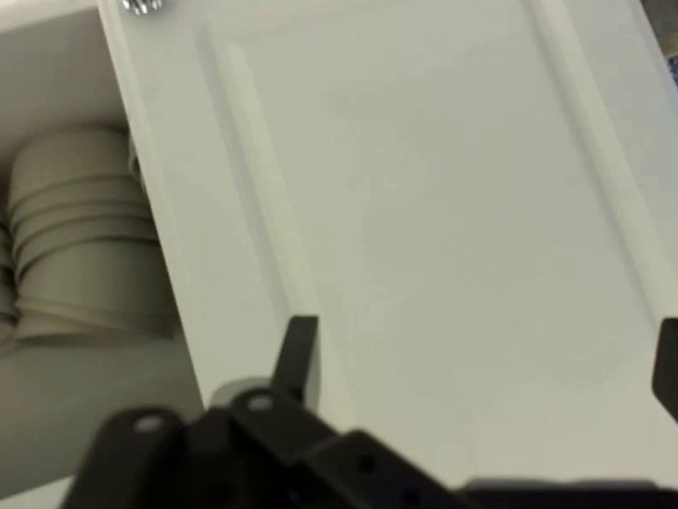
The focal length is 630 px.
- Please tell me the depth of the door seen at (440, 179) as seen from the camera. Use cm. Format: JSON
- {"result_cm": 46.9}
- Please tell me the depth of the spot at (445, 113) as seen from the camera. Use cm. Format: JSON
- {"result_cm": 47.9}
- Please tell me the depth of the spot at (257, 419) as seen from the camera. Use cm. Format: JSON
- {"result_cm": 11.1}
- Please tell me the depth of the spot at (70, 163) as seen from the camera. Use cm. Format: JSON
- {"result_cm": 60.3}
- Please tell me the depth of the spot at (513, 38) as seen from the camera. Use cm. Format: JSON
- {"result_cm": 49.1}
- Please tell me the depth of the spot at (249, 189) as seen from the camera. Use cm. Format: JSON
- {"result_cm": 46.8}
